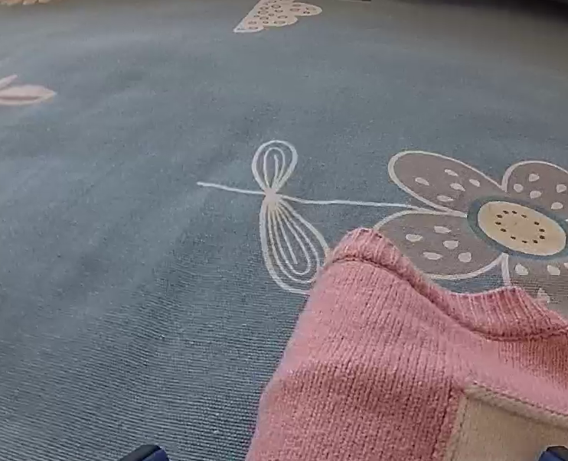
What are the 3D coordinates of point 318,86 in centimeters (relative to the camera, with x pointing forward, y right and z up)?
(39.8, 2.2, 10.3)

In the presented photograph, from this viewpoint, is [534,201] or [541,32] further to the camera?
[541,32]

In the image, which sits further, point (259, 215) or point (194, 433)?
point (259, 215)

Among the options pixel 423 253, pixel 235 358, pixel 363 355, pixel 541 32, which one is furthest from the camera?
pixel 541 32

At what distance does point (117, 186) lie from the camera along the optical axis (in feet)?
0.991

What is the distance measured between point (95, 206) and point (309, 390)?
18.9cm

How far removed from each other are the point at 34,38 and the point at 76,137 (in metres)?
0.261

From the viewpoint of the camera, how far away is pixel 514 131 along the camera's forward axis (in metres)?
0.354

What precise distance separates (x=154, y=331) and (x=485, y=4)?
55.2 centimetres

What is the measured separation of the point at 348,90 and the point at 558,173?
0.154m

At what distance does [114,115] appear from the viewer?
1.218ft

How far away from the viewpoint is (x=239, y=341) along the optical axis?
8.42 inches

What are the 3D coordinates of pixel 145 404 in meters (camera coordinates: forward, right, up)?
(0.192, -0.050, -0.060)

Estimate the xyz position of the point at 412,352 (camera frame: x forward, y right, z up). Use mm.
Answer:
(143, 33, -31)

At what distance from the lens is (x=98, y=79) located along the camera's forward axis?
42.2 centimetres

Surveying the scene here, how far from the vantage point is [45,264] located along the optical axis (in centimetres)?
25.2

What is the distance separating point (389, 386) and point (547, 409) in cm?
4.0

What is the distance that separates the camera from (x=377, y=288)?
0.159 metres

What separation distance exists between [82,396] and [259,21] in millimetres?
413

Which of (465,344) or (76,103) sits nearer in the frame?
(465,344)

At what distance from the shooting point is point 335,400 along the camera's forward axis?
0.443 feet

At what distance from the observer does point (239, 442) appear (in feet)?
0.586

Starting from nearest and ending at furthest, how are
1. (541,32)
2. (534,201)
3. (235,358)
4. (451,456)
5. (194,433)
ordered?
(451,456), (194,433), (235,358), (534,201), (541,32)
